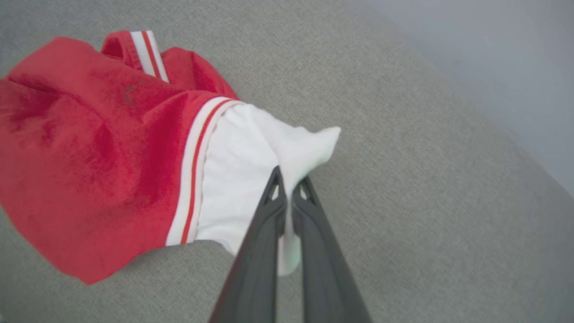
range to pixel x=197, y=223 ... 6.0 in.
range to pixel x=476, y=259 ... 8.3 in.
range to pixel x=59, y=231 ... 5.4 in.
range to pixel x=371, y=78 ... 9.5 in.
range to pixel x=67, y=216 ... 5.4 in.
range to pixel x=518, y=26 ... 11.3 in.
